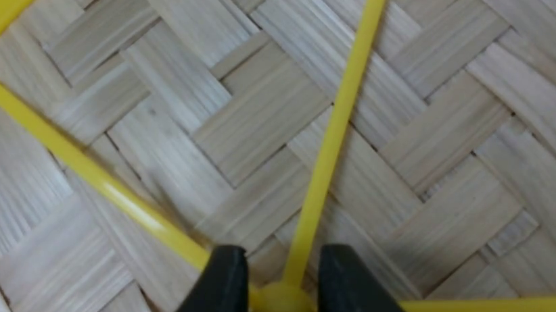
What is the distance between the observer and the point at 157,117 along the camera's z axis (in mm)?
139

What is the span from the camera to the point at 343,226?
0.134m

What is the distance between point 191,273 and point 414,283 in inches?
1.87

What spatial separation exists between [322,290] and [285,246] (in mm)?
27

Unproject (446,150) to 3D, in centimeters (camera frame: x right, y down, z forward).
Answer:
(3.6, -0.1, 13.4)

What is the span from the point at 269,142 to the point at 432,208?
0.038 m

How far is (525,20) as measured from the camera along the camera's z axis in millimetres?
136

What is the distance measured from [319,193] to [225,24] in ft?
0.145

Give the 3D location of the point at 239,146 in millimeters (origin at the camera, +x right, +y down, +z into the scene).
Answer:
(-9, -2, 137)

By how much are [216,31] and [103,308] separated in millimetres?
67

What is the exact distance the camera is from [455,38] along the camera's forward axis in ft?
0.446

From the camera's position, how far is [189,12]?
141 millimetres

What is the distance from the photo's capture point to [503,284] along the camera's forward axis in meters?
0.130

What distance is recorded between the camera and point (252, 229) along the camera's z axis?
0.445 feet

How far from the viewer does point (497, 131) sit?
133mm

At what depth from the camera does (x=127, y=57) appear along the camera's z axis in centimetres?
14.1

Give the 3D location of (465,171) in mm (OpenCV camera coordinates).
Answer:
(40, 3, 133)

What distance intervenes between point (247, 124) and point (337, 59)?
0.082ft
